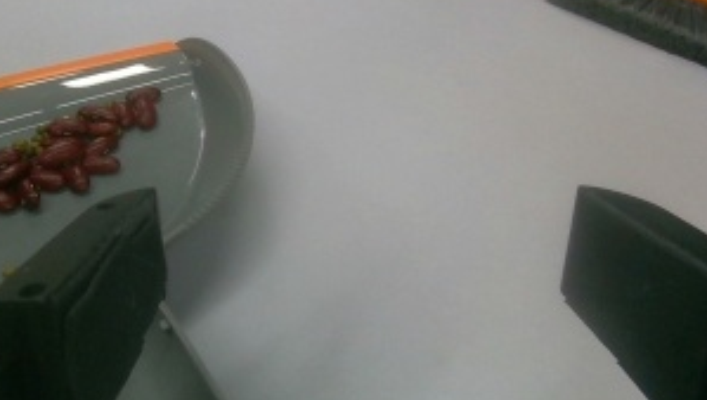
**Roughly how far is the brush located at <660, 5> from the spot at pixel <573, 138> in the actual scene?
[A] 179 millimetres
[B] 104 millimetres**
[A] 179 millimetres

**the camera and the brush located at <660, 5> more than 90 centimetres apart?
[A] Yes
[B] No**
[B] No

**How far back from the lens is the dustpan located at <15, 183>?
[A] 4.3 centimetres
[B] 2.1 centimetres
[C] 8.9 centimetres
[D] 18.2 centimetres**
[D] 18.2 centimetres

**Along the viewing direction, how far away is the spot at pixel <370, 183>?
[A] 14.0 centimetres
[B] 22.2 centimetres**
[B] 22.2 centimetres

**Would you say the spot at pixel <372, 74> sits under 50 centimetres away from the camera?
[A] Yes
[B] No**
[A] Yes

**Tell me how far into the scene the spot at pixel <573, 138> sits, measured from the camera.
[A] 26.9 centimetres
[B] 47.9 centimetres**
[A] 26.9 centimetres

